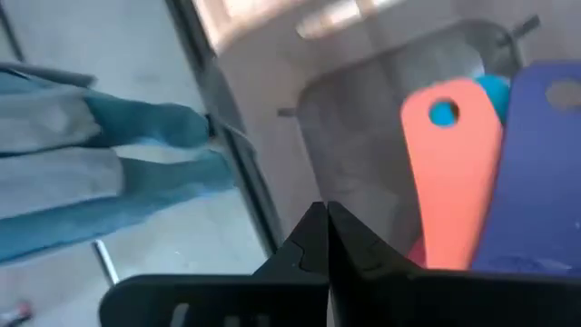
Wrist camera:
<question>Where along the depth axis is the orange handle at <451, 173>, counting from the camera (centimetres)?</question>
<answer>10.3 cm.</answer>
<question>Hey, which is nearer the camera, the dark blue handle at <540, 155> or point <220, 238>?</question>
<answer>The dark blue handle at <540, 155>.</answer>
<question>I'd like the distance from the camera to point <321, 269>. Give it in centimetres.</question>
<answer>6.1 cm.</answer>
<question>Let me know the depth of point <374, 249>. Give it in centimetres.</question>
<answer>7.0 cm.</answer>
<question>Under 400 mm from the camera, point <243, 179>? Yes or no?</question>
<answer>Yes.</answer>
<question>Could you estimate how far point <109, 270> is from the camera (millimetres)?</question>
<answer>1428 mm.</answer>
